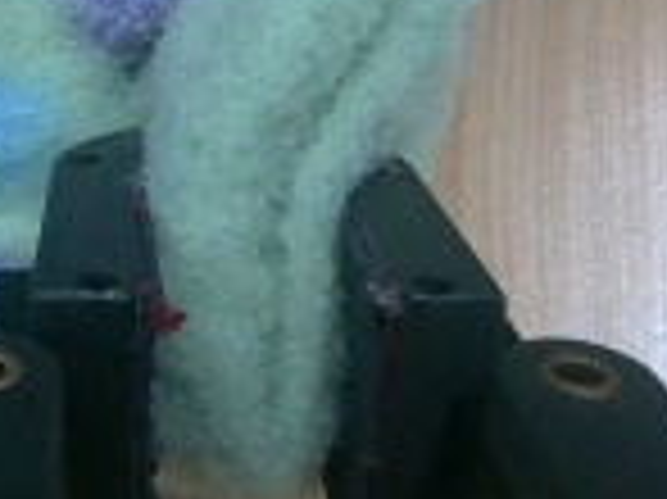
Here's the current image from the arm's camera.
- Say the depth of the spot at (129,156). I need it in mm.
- I'd estimate 92 millimeters.
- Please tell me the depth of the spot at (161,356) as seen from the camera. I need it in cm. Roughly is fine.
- I'd say 9 centimeters.
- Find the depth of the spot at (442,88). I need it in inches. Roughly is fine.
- Its depth is about 4 inches.
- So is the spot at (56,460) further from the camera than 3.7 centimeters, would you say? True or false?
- true
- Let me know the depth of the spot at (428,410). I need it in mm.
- 80 millimeters, roughly.
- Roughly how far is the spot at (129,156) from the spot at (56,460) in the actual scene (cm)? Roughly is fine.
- Close to 4 centimeters.
